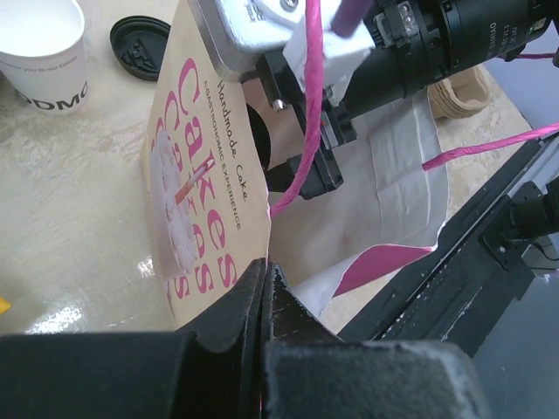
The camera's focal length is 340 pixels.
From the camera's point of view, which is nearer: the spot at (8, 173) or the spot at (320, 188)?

The spot at (320, 188)

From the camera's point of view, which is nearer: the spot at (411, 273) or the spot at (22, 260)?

The spot at (22, 260)

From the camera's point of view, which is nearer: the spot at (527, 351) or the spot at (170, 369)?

The spot at (170, 369)

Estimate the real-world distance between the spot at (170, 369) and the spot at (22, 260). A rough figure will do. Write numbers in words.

Three hundred seventy-nine millimetres

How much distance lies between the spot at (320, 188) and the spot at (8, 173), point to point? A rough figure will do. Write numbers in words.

Three hundred forty-five millimetres

